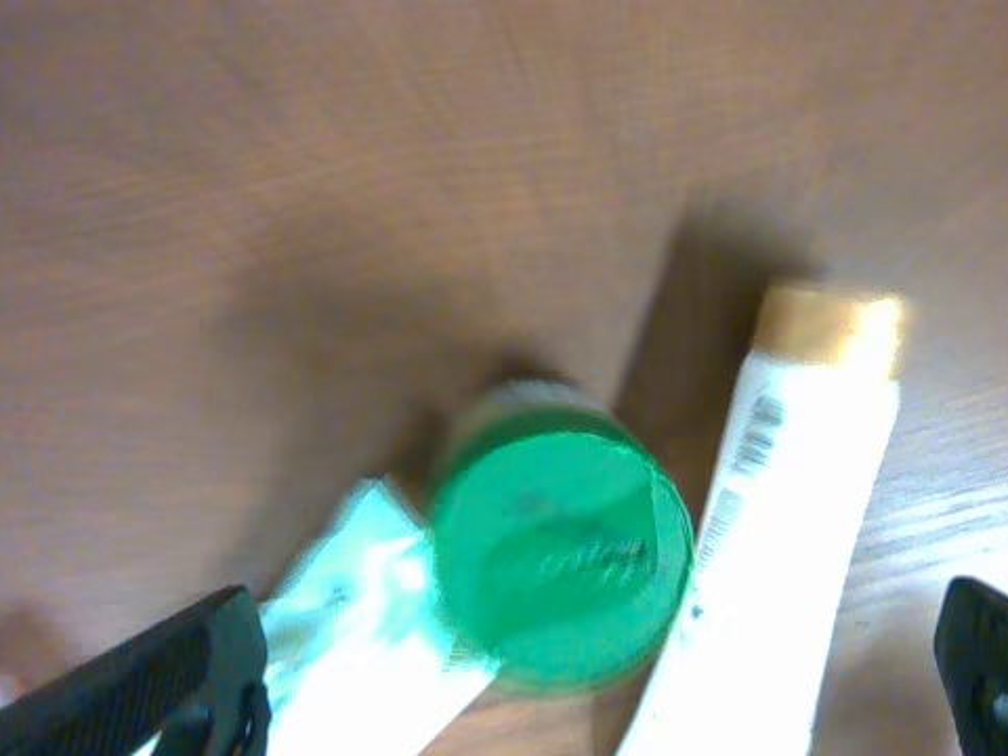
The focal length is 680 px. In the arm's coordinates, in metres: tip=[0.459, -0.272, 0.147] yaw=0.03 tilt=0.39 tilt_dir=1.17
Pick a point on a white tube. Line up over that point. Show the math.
White tube: pixel (731, 694)
Going straight down, the gripper lands at: (552, 493)
Offset right in the image ≈ 0.064 m
Offset up in the image ≈ -0.081 m
Image right, in the arm's axes = (cos(yaw), sin(yaw)) = (cos(0.03), sin(0.03)) = (1.000, 0.030)
Image up, in the arm's axes = (-sin(yaw), cos(yaw)) = (-0.030, 1.000)
Move = offset right × image right + offset up × image up = 0.064 × (1.000, 0.030) + (-0.081) × (-0.030, 1.000) = (0.066, -0.079) m
Target = tip + move = (0.459, -0.272) + (0.066, -0.079) = (0.525, -0.351) m
Length of the move = √(0.066² + (-0.079)²) = 0.103 m
Already lined up (within 0.02 m)? 0.103 ≥ 0.02, so no
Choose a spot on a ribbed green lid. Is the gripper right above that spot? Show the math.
Ribbed green lid: pixel (557, 517)
Going straight down, the gripper lands at: (552, 493)
Offset right in the image ≈ 0.001 m
Offset up in the image ≈ -0.005 m
Image right, in the arm's axes = (cos(yaw), sin(yaw)) = (cos(0.03), sin(0.03)) = (1.000, 0.030)
Image up, in the arm's axes = (-sin(yaw), cos(yaw)) = (-0.030, 1.000)
Move = offset right × image right + offset up × image up = 0.001 × (1.000, 0.030) + (-0.005) × (-0.030, 1.000) = (0.001, -0.005) m
Target = tip + move = (0.459, -0.272) + (0.001, -0.005) = (0.460, -0.277) m
Length of the move = √(0.001² + (-0.005)²) = 0.005 m
Lined up (within 0.02 m)? 0.005 < 0.02, so yes
